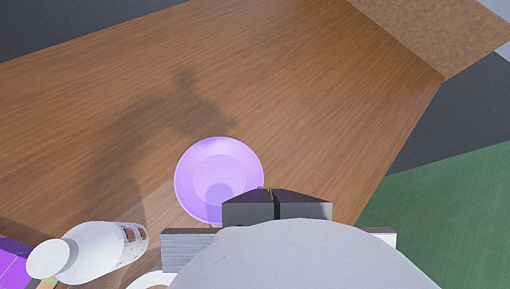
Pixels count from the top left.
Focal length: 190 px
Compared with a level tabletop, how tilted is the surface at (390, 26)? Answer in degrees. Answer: about 90°
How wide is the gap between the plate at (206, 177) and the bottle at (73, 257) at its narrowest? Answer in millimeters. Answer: about 68 mm
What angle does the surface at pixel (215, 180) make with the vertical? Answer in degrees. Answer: about 90°
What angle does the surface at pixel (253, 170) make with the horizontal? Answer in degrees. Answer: about 32°
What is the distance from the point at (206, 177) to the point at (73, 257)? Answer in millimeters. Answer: about 229 mm
